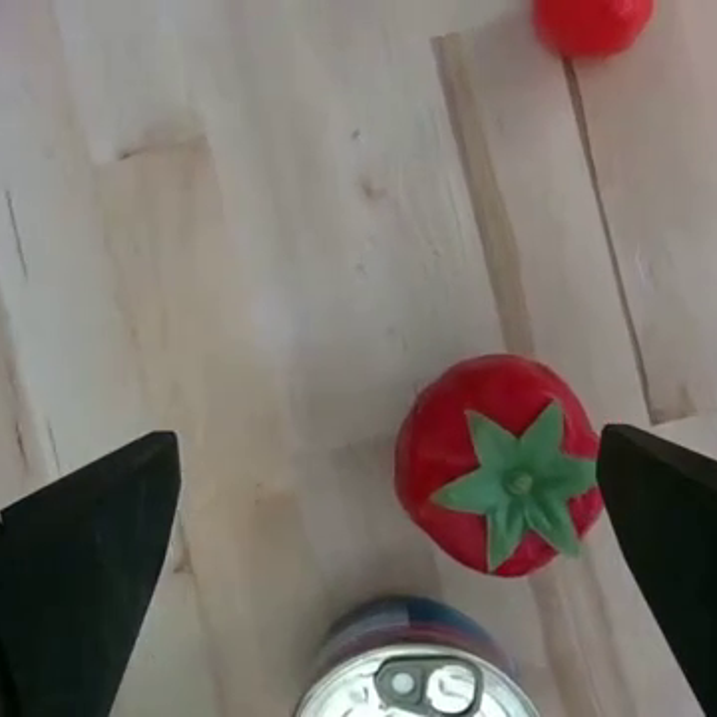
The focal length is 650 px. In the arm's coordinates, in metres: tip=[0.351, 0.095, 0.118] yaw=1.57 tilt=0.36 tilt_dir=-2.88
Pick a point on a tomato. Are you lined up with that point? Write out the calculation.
Tomato: at (504, 463)
Spot straight below the gripper: (406, 412)
Gap right in the picture ≈ 0.027 m
Gap up in the picture ≈ -0.012 m
Picture right, in the arm's axes = (cos(yaw), sin(yaw)) = (cos(1.57), sin(1.57)) = (0.001, 1.000)
Picture up, in the arm's axes = (-sin(yaw), cos(yaw)) = (-1.000, 0.001)
Move = gap right × picture right + gap up × picture up = 0.027 × (0.001, 1.000) + (-0.012) × (-1.000, 0.001) = (0.012, 0.027) m
Goal = tip + move = (0.351, 0.095) + (0.012, 0.027) = (0.363, 0.122) m
Distance to move = √(0.012² + 0.027²) = 0.030 m
Lined up (within 0.02 m)? 0.030 ≥ 0.02, so no
